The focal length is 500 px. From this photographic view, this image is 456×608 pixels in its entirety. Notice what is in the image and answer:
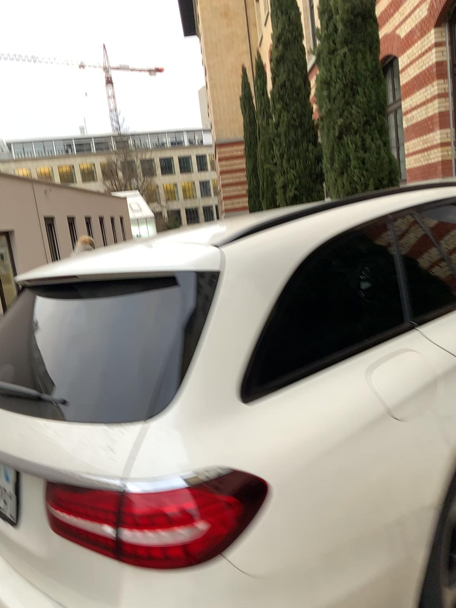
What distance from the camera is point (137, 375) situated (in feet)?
3.76

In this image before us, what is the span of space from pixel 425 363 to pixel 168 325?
764 mm

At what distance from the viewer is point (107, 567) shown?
1031 millimetres

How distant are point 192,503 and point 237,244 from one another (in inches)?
26.7

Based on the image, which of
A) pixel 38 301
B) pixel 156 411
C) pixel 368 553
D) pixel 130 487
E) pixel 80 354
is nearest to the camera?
pixel 130 487

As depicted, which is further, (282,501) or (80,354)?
(80,354)

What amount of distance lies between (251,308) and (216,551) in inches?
21.7

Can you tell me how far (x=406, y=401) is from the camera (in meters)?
1.33

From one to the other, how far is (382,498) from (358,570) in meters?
0.17

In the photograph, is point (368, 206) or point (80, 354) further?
point (368, 206)

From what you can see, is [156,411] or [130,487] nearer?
[130,487]

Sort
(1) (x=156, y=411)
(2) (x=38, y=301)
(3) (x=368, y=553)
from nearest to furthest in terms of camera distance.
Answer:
(1) (x=156, y=411), (3) (x=368, y=553), (2) (x=38, y=301)

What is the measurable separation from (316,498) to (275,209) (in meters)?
1.02

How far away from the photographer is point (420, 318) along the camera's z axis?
1.59 metres

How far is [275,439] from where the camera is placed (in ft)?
3.59

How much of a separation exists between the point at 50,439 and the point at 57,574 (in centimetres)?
33

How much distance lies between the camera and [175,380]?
1.11 metres

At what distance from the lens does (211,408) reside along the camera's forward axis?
43.1 inches

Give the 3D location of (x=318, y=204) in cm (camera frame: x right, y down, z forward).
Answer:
(30, -31, 168)

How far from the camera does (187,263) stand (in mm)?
1284

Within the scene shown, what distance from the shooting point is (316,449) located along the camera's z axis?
112 centimetres

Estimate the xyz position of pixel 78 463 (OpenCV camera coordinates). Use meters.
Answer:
(-0.32, 0.36, 1.08)

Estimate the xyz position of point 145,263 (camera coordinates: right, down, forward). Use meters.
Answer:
(-0.22, -0.09, 1.33)
